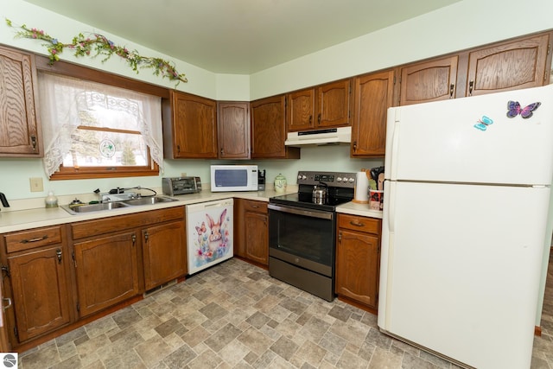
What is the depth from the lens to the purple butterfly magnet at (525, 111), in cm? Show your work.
Edges: (507, 103), (540, 105)
Real size across the view ≈ 17.2 cm
Size in pixels = √((540 - 507)² + (105 - 103)²) = 33 px
Focal length ≈ 220 px
Distance from the camera = focal length · real size / size in pixels = 220 · 17.2 / 33 = 114.7 cm
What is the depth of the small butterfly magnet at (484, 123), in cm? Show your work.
Edges: (489, 117), (477, 129)
Real size across the view ≈ 9.4 cm
Size in pixels = √((489 - 477)² + (129 - 117)²) = 17 px
Distance from the camera = focal length · real size / size in pixels = 220 · 9.4 / 17 = 121.6 cm
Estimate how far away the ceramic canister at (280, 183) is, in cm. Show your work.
Edges: (280, 173), (280, 192)
Real size across the view ≈ 25.9 cm
Size in pixels = 192 - 173 = 19 px
Distance from the camera = focal length · real size / size in pixels = 220 · 25.9 / 19 = 299.9 cm
